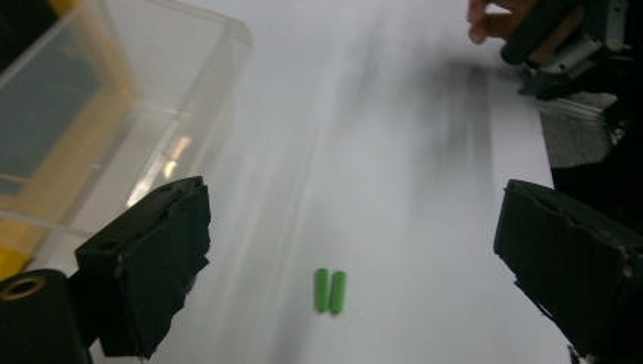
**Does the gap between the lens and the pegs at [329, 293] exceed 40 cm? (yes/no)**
no

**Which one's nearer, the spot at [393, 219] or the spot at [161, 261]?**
Pretty sure it's the spot at [161, 261].

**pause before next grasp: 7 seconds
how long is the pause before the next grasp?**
7 seconds

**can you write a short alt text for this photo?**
a gripper's view of small green sticks on a white table, with a clear plastic container off to the left.

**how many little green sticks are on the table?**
two of them

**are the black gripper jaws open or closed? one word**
open

